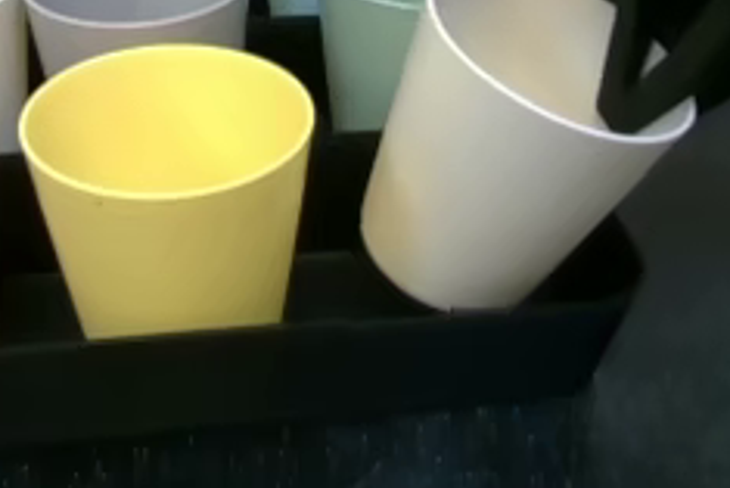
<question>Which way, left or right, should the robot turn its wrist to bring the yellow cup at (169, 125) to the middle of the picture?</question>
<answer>Left</answer>
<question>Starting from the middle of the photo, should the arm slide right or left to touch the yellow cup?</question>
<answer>Left</answer>
